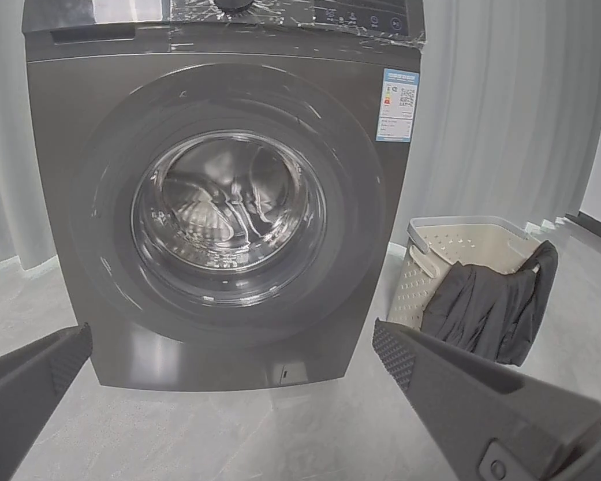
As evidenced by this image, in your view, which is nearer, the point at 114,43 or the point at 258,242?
the point at 114,43

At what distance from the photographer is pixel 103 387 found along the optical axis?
610 millimetres

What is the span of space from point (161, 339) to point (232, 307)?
0.552 ft

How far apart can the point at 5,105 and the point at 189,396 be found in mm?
1018

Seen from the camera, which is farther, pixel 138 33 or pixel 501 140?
pixel 501 140

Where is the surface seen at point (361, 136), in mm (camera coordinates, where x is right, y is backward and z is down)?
(87, -398, -137)

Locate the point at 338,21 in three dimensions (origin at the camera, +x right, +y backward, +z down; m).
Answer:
(0.064, -0.338, -0.284)

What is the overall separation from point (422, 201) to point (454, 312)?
0.71 meters

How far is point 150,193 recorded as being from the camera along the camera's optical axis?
404 mm

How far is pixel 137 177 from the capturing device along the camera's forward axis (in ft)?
1.19

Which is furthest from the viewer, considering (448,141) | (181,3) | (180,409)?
(448,141)

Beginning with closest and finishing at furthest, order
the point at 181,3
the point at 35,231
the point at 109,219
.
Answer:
the point at 181,3 < the point at 109,219 < the point at 35,231

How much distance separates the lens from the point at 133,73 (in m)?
0.30

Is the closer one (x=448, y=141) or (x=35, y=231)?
(x=35, y=231)

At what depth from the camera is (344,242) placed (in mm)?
491

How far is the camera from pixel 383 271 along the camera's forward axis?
124.1cm

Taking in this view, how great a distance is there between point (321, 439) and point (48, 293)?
0.93 m

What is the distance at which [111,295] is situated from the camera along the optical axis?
1.416 ft

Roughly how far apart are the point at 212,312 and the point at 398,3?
579 millimetres

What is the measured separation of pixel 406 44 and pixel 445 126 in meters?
0.84

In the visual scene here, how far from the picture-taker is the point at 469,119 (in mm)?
1160

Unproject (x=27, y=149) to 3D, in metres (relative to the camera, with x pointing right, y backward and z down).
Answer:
(-0.891, -0.697, -0.268)

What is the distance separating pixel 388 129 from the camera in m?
0.45
